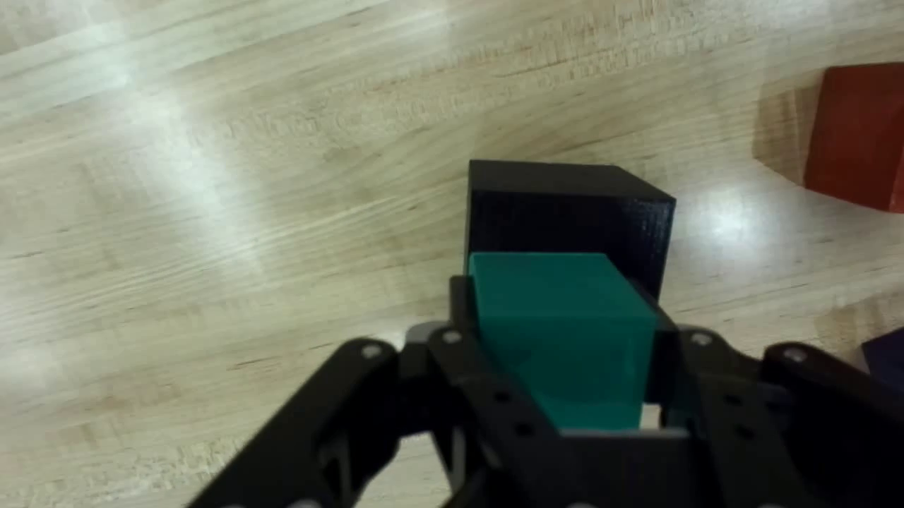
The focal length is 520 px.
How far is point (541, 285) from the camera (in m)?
0.146
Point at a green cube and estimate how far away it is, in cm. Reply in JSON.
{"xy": [566, 319], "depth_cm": 12.8}
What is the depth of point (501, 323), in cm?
12.9
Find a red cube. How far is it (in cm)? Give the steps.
Location: (855, 161)
Endpoints: (854, 66), (854, 202)
Size in the image = 202 - 66 = 136 px
Real size ≈ 5.2 cm
Depth = focal length * real size / size in the image = 520 * 5.2 / 136 = 19.9 cm
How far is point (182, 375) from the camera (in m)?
0.282
